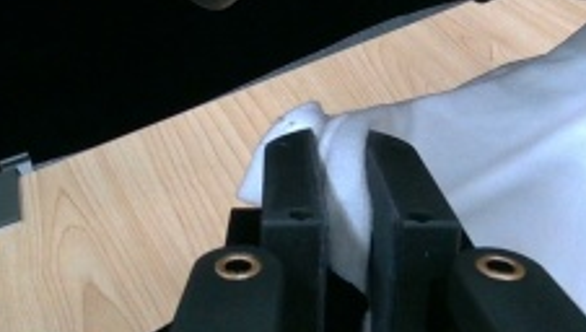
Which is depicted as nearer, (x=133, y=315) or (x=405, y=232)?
(x=405, y=232)

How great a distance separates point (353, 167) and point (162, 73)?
933 mm

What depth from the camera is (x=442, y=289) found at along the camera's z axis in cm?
7.6

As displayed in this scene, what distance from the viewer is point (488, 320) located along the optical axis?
6.2 cm

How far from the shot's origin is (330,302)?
0.088 meters

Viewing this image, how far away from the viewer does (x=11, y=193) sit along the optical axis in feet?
1.088

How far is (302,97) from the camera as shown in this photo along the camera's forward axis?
372 mm

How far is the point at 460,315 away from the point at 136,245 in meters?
0.256

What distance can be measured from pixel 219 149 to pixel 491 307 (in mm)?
289

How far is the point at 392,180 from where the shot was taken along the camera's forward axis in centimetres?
8.6

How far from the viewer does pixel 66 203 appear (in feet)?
1.068

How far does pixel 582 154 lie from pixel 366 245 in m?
0.044

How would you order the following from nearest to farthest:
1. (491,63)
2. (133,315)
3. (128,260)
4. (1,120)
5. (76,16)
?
(133,315) → (128,260) → (491,63) → (76,16) → (1,120)

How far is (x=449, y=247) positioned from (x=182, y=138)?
29.4 centimetres

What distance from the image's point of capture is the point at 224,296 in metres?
0.066

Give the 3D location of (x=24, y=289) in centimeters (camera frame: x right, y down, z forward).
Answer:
(-13.9, 6.4, 28.8)

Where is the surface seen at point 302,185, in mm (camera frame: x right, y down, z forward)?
(1, 3, 85)

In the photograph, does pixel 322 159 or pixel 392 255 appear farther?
pixel 322 159

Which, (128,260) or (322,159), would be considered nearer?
(322,159)

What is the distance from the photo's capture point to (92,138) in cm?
102.1

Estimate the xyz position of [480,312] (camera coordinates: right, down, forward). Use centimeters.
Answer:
(2.1, 1.6, 6.4)

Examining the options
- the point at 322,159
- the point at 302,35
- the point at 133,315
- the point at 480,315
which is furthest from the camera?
the point at 302,35
